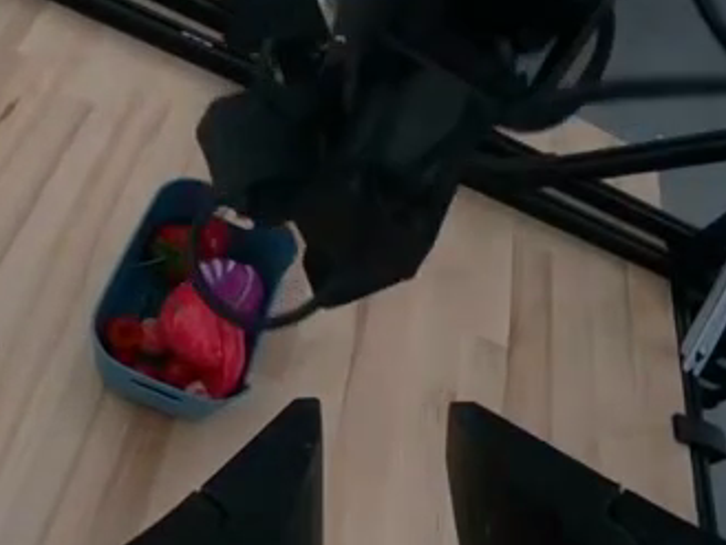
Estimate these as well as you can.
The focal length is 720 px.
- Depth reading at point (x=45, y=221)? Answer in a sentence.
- Seen from the camera, point (x=45, y=221) lies at a depth of 49.5 cm.
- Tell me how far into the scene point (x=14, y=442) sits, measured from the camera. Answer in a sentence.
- The estimated depth of point (x=14, y=442) from the camera is 40.9 cm.
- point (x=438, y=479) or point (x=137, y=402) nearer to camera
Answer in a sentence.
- Between point (x=438, y=479) and point (x=137, y=402), the lens is nearest to point (x=137, y=402).
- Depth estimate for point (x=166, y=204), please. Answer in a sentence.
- Point (x=166, y=204) has a depth from the camera of 48.9 cm.
